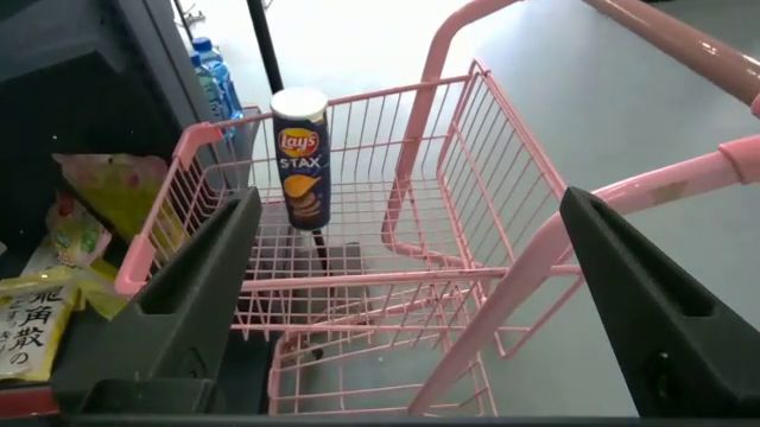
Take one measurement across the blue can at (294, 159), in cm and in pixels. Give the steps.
True size ≈ 6.9 cm
Opposite edges: (276, 161), (329, 157)
Apparent size = sqrt((329 - 276)^2 + (161 - 157)^2) = 53 px
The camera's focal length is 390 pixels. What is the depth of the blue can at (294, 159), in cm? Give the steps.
Distance = focal length * true size / apparent size = 390 * 6.9 / 53 = 50.8 cm
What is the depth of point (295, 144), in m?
0.478
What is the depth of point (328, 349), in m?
1.022
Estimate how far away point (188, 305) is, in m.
0.079
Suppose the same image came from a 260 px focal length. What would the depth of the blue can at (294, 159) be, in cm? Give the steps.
Distance = focal length * true size / apparent size = 260 * 6.9 / 53 = 33.8 cm
